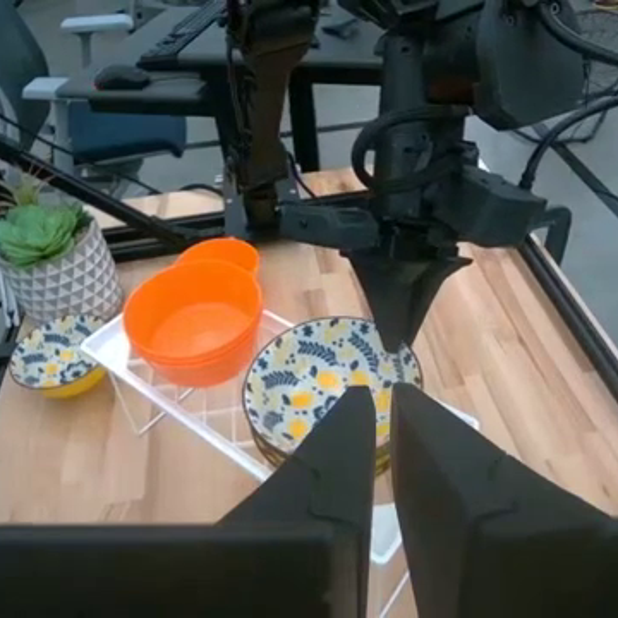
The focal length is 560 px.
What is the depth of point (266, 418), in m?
0.397
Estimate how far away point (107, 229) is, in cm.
87.0
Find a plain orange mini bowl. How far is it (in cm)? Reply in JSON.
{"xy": [194, 306], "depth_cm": 53.1}
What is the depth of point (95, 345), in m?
0.527
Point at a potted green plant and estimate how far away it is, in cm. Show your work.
Location: (50, 249)
Opposite edges: (21, 182), (76, 312)
Size in pixels = √((76 − 21)² + (312 − 182)²) = 141 px
True size ≈ 17.6 cm
Depth = focal length × true size / size in pixels = 560 × 17.6 / 141 = 69.9 cm
